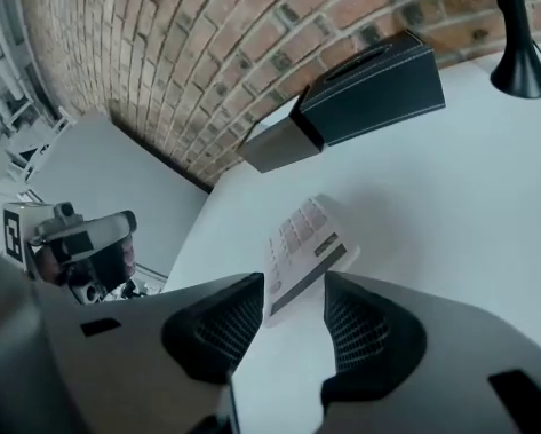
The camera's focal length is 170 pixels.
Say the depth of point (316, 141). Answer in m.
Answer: Close to 0.289 m.
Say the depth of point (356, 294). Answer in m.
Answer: Close to 0.072 m.
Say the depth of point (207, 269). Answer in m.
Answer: Close to 0.434 m.
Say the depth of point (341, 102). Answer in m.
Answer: Close to 0.197 m.
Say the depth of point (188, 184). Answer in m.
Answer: Close to 0.890 m.
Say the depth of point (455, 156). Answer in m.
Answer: Close to 0.116 m.
